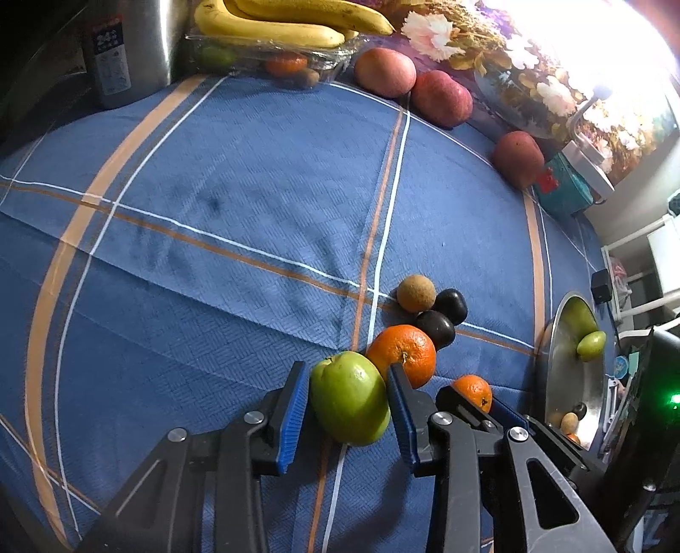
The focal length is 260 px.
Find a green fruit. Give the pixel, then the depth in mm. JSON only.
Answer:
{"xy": [350, 397], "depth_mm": 113}

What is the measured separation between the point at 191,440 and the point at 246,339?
0.08m

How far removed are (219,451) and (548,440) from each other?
19.0 centimetres

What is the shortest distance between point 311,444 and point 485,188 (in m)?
0.30

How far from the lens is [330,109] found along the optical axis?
20.3 centimetres

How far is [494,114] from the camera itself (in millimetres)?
263

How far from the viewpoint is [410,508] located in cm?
13.9

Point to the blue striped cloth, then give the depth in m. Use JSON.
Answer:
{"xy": [238, 179], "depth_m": 0.158}

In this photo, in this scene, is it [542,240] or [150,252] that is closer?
[150,252]

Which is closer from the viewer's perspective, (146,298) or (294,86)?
(146,298)

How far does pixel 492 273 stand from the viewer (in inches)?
8.42

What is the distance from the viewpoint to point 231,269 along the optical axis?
0.472 feet

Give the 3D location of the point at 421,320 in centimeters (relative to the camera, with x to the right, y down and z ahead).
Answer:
(5.0, 1.3, 16.2)

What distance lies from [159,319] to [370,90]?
30.5 centimetres

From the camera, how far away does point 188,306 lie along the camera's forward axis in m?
0.13

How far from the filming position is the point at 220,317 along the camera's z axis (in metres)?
0.14

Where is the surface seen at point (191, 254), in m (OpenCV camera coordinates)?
(-0.093, -0.027, 0.137)

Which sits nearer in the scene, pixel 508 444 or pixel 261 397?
pixel 508 444

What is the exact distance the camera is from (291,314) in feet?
0.49
